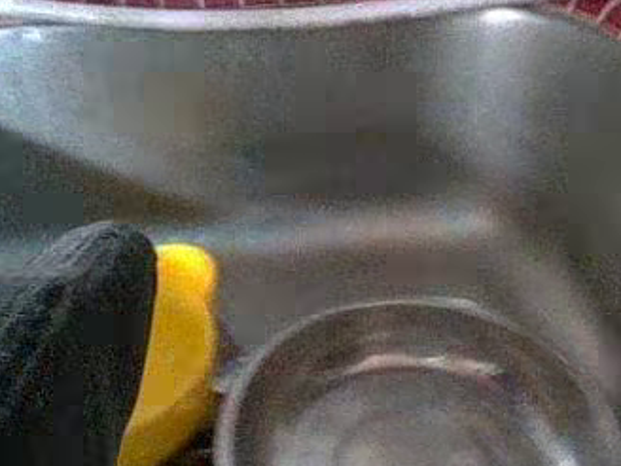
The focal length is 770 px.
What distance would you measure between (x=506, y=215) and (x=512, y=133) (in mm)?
44

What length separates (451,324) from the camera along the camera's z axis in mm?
362

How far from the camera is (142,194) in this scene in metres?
0.396

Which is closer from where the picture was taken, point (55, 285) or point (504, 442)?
point (55, 285)

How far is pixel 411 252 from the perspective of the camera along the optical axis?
406 millimetres

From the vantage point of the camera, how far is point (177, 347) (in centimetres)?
30.2

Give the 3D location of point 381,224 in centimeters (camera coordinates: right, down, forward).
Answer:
(3.8, -0.5, 40.9)

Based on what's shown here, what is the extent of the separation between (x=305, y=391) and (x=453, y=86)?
0.531ft

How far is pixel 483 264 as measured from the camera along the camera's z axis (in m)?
0.394

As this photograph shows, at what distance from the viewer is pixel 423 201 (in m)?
0.405

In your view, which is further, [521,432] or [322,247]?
[322,247]

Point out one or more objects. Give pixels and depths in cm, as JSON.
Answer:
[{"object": "steel bowl", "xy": [423, 461], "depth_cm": 31.6}]

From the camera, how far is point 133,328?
0.304ft

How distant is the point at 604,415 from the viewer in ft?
1.020

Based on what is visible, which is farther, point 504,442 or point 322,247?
point 322,247

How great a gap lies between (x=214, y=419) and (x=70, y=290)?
0.860ft

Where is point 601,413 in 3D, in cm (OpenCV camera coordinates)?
(12.0, 7.4, 31.2)
